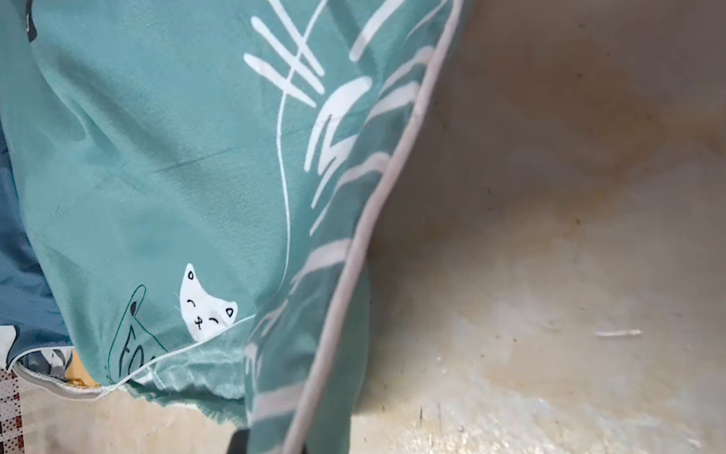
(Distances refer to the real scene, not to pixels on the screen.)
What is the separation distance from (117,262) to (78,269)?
4.4 centimetres

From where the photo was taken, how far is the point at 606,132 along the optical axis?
166 mm

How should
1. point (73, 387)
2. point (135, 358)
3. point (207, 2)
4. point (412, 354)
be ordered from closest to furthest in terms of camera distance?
point (207, 2) < point (412, 354) < point (135, 358) < point (73, 387)

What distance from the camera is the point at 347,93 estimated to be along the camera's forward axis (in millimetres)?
150

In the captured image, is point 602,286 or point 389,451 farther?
point 389,451

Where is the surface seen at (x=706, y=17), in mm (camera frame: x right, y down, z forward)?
(94, -56, 152)

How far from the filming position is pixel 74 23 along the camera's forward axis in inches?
6.86

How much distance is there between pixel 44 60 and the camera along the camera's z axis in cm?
19.0

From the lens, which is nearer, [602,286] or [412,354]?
[602,286]

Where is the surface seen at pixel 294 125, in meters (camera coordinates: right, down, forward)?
(-0.026, -0.035, 0.162)

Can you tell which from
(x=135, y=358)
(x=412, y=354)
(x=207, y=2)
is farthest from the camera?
(x=135, y=358)

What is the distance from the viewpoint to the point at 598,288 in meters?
0.17

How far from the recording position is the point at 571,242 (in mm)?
174

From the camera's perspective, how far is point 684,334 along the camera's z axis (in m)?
0.16

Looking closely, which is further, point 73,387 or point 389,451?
point 73,387

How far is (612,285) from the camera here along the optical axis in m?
0.17

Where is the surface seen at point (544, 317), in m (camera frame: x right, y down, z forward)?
(0.062, 0.030, 0.179)

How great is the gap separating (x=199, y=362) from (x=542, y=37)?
21.7 cm

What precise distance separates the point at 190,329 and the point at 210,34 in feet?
0.48

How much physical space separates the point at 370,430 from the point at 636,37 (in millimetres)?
178

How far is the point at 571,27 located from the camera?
6.66 inches

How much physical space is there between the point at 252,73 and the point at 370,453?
0.573 feet
